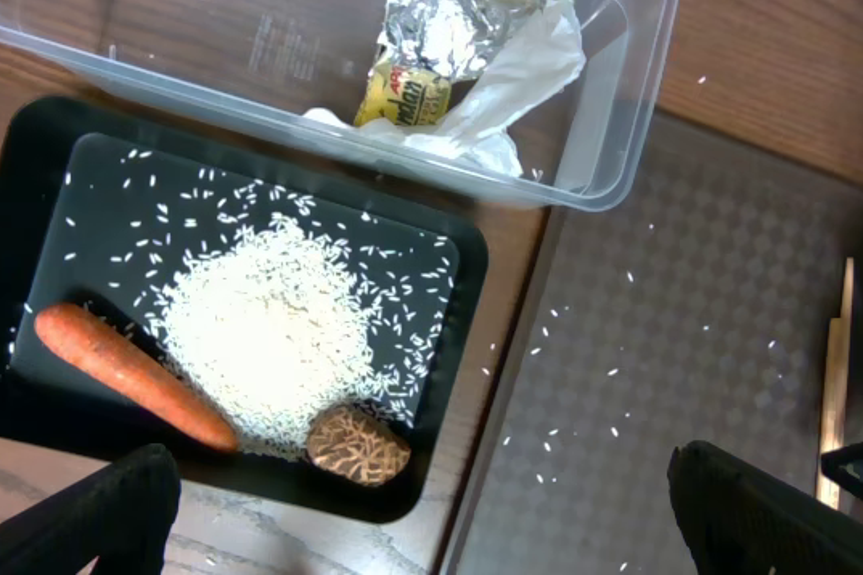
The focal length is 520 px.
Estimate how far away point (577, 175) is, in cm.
30.1
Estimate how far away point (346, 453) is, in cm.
31.8
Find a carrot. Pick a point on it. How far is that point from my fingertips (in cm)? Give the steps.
Where the fingertips would meet: at (421, 470), depth ≈ 9.5 cm
Carrot: at (85, 342), depth ≈ 29.7 cm
Ahead = object depth - fingertip depth = 29.7 - 9.5 = 20.2 cm
Right of the fingertips ≈ -19.4 cm
Down from the fingertips ≈ -0.1 cm
Distance = √(ahead² + right² + down²) = √(20.2² + (-19.4)² + (-0.1)²) = 28.0 cm
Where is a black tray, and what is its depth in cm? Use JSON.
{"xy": [13, 395], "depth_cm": 31.6}
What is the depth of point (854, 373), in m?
0.378
